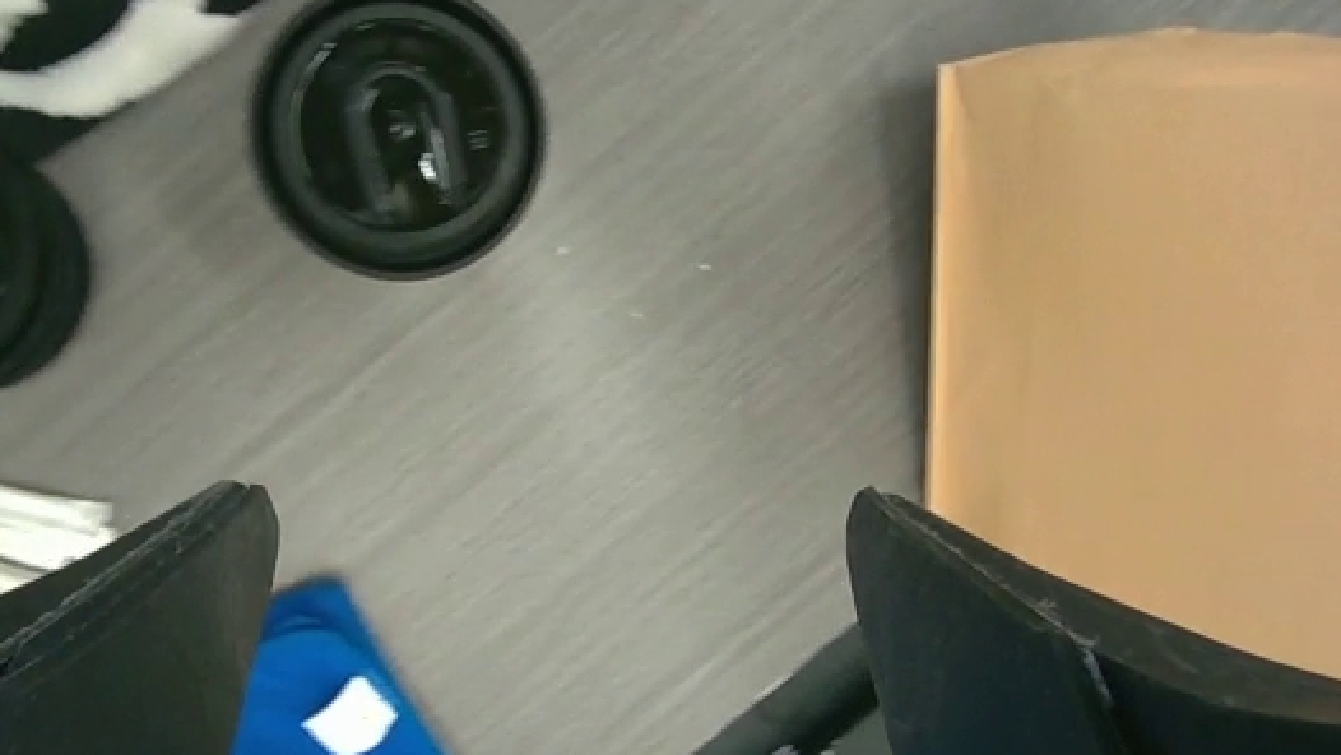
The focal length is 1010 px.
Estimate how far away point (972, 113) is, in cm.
36.9
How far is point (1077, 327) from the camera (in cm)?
35.2
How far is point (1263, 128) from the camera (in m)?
0.288
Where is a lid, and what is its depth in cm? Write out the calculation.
Location: (401, 121)
Endpoints: (256, 128), (541, 128)
Span in the image = 541 - 256 = 285 px
True span ≈ 8.4 cm
Depth = focal length × true span / span in the image = 1010 × 8.4 / 285 = 29.8 cm
